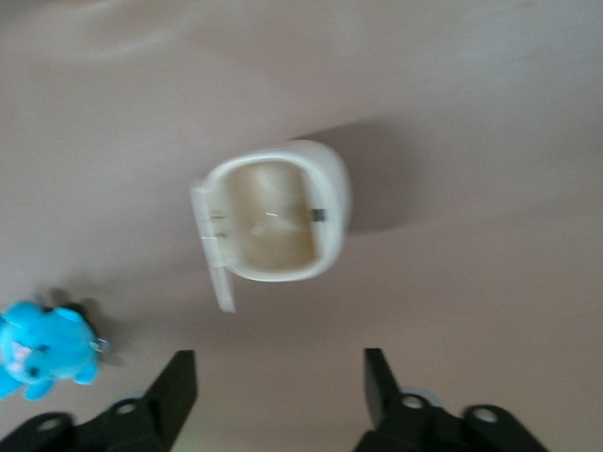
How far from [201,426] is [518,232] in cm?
64.1

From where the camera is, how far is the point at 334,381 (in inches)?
22.65

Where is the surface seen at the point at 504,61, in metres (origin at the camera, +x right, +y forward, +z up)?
(0.209, 0.379, 0.174)

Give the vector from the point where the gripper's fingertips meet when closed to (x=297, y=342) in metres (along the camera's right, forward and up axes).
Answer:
(-0.004, 0.412, -0.128)

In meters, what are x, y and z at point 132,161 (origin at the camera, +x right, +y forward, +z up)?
(-0.251, 0.524, 0.095)

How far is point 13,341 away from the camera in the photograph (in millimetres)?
551

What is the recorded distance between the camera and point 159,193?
1.743ft

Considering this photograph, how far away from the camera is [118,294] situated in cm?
61.9

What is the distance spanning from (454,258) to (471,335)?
11.8 cm

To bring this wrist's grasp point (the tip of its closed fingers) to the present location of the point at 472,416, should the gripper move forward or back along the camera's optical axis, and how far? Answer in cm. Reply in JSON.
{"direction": "back", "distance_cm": 6.1}

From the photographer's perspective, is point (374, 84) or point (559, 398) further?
point (559, 398)

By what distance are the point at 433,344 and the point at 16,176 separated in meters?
0.70

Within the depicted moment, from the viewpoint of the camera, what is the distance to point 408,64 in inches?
15.77

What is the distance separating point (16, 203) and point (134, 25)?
0.38 metres

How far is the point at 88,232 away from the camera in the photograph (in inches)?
23.17

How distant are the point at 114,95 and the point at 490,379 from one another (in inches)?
25.91

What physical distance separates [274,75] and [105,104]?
0.25 meters

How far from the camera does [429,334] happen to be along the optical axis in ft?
1.67

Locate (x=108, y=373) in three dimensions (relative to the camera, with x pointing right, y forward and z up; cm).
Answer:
(-38.1, 69.6, -28.4)

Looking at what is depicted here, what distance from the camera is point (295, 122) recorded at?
1.480 ft

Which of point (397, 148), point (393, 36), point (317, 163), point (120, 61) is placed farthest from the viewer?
point (120, 61)

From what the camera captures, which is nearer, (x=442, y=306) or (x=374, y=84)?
(x=374, y=84)

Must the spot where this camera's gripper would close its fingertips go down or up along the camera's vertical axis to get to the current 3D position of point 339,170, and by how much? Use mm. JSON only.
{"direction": "up", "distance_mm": 120}

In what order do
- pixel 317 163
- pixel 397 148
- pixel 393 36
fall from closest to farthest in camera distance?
pixel 317 163, pixel 393 36, pixel 397 148

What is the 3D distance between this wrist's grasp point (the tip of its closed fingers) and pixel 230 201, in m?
0.25

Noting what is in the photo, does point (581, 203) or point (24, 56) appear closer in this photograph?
point (581, 203)

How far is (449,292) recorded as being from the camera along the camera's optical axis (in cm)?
48.0
